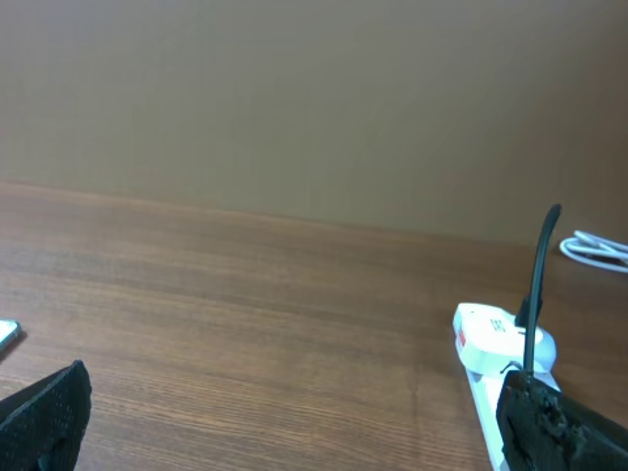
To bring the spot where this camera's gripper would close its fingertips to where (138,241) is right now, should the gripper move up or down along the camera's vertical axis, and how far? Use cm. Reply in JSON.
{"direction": "up", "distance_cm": 2.7}

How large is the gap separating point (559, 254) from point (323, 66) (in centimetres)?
41.9

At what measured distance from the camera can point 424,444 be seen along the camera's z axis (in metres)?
0.304

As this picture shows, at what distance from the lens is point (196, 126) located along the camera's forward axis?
23.34 inches

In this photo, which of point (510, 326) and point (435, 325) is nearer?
point (510, 326)

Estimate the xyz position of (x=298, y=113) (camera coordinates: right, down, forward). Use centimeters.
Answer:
(-2.1, -16.6, 57.4)

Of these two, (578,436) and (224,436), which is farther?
(224,436)

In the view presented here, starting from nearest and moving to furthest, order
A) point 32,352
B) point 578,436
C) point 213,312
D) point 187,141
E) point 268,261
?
1. point 578,436
2. point 32,352
3. point 213,312
4. point 268,261
5. point 187,141

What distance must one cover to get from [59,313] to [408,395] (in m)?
0.324

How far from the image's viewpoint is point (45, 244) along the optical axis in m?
0.498

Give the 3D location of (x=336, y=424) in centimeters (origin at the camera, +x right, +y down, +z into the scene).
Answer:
(1.7, 13.8, 31.1)

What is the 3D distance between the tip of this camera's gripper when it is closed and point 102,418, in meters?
0.262

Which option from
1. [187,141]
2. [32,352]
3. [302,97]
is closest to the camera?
[32,352]

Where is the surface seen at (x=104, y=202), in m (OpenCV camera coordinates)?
(-0.317, -0.050, 0.624)

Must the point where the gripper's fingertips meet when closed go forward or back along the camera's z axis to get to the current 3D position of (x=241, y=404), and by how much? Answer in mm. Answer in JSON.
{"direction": "forward", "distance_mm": 222}

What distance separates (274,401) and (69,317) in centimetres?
21.2

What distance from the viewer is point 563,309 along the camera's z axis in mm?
482

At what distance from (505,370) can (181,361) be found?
25.9cm

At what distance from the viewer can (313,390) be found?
1.106ft

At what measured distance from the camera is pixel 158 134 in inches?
23.70

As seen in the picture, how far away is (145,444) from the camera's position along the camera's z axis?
0.912 ft

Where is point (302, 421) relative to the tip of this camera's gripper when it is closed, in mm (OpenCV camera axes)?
(-4, 101, 214)

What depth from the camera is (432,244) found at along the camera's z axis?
60.3 cm

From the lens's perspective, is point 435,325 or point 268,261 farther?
point 268,261

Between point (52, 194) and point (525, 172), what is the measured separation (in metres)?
0.688

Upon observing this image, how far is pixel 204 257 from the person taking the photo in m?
0.508

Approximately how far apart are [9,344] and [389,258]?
0.416m
